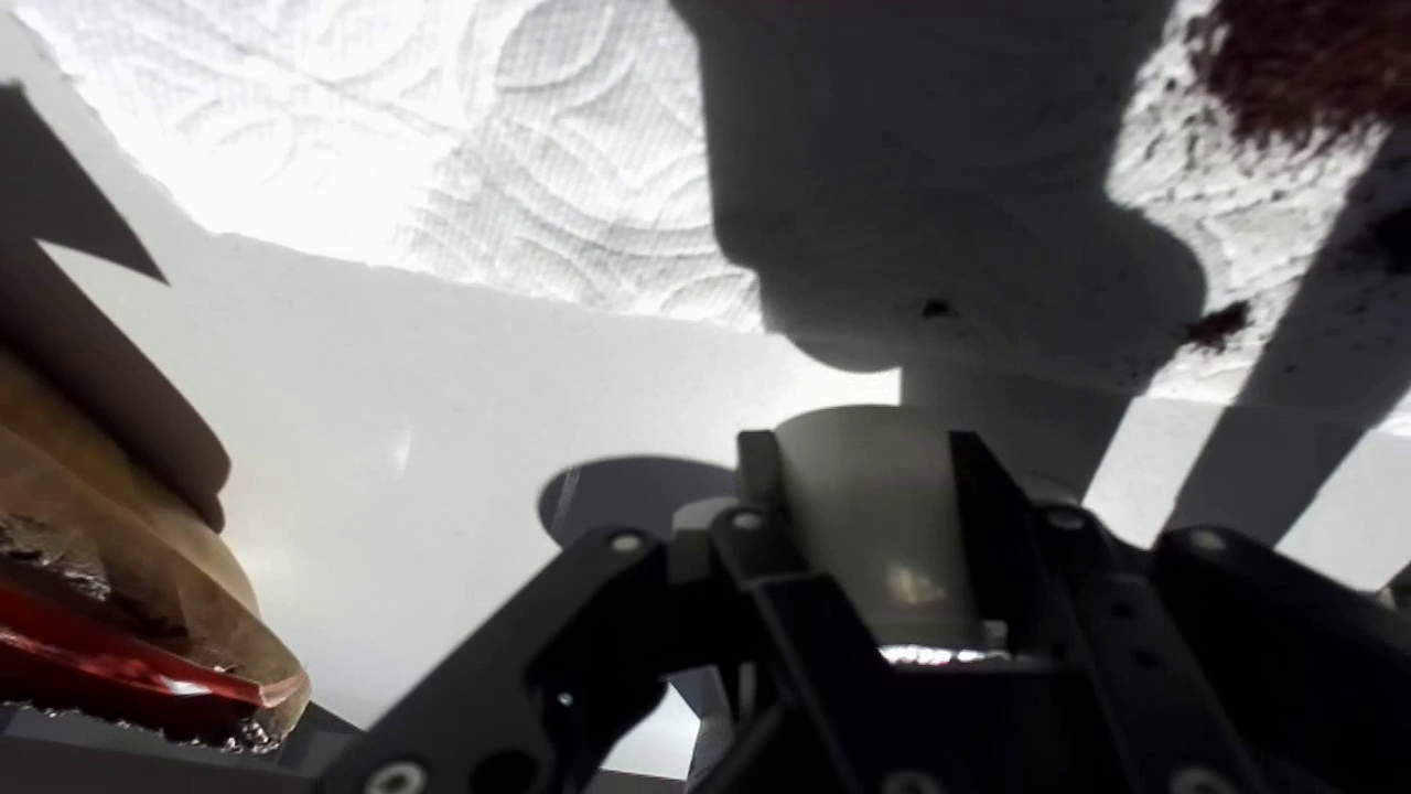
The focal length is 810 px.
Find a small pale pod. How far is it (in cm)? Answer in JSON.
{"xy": [882, 529], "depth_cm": 14.3}
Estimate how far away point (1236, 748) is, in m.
0.073
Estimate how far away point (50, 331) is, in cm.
20.4
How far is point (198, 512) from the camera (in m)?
0.283
